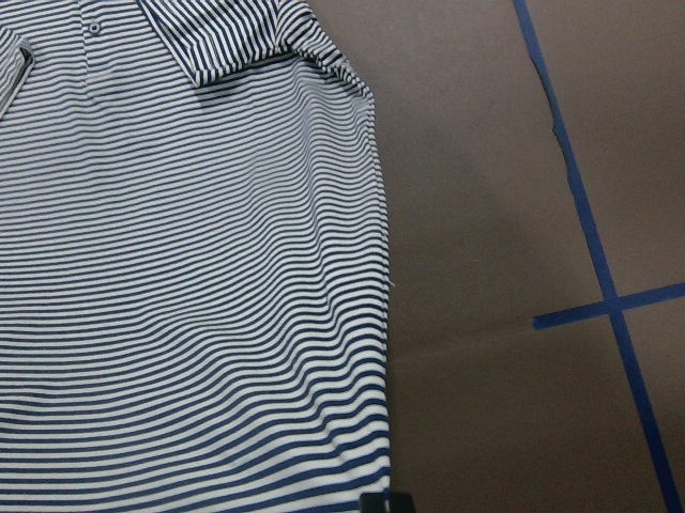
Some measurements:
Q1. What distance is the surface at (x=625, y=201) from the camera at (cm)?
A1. Around 36.4 cm.

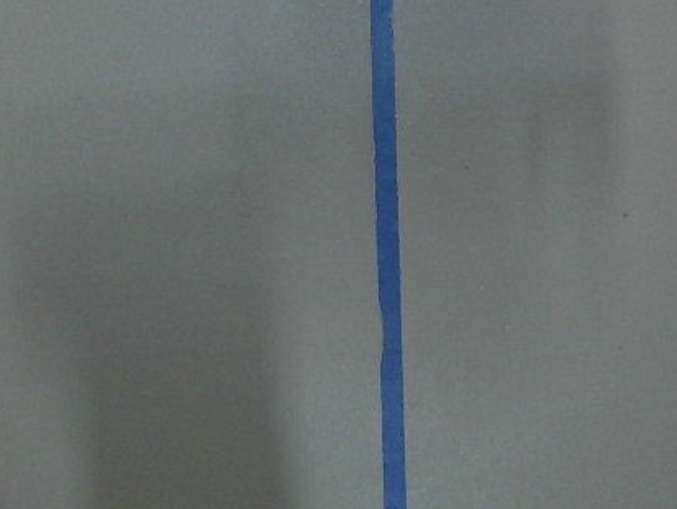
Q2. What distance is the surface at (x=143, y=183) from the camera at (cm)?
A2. Around 33.9 cm.

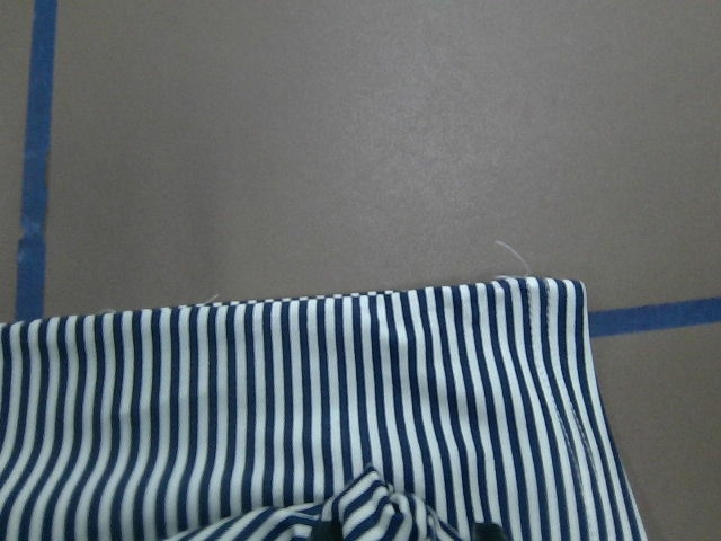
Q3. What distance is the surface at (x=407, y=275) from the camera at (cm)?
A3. Around 20.0 cm.

